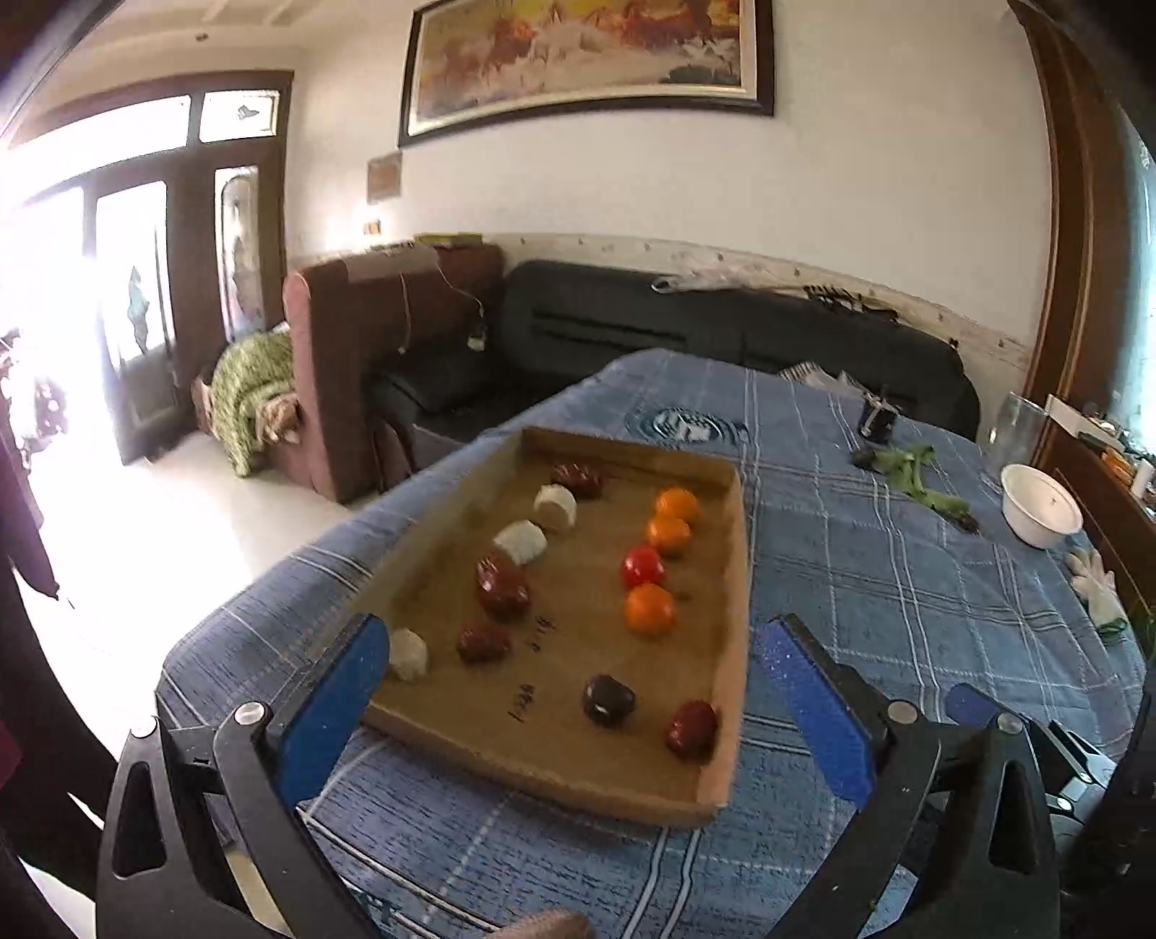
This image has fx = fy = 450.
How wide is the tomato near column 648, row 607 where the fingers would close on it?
I'd say 0.030 meters.
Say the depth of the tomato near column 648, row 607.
About 0.247 meters.
